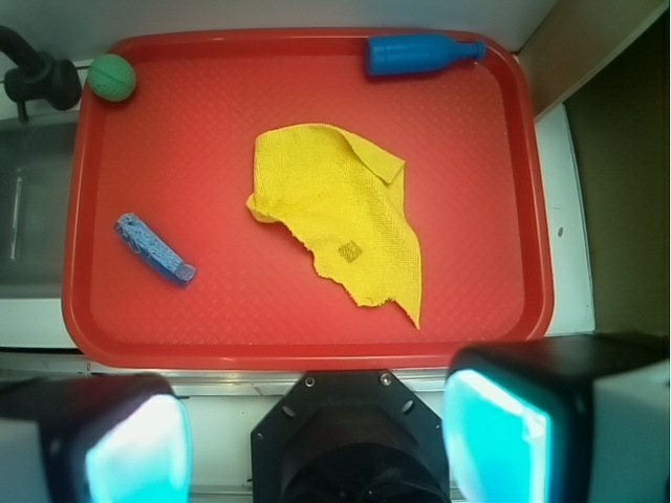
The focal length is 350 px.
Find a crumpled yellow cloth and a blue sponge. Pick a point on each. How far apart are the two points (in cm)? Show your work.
Crumpled yellow cloth: at (340, 215), depth ≈ 28.4 cm
Blue sponge: at (154, 249), depth ≈ 26.4 cm
Offset across the image ≈ 14.7 cm
Depth offset = 28.4 - 26.4 = 2.0 cm
Distance = sqrt(offset across the image^2 + depth offset^2) = sqrt(14.7^2 + 2.0^2) = 14.8 cm
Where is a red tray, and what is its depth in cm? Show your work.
Location: (305, 351)
Edges: (69, 202), (542, 196)
Apparent size = sqrt((542 - 69)^2 + (202 - 196)^2) = 473 px
True size ≈ 40.4 cm
Distance from the camera = focal length * true size / apparent size = 350 * 40.4 / 473 = 29.9 cm
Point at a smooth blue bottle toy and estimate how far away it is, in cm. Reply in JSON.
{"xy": [419, 53], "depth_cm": 29.4}
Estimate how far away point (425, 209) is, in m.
0.297
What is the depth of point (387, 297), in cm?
28.1
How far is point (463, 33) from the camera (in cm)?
30.9
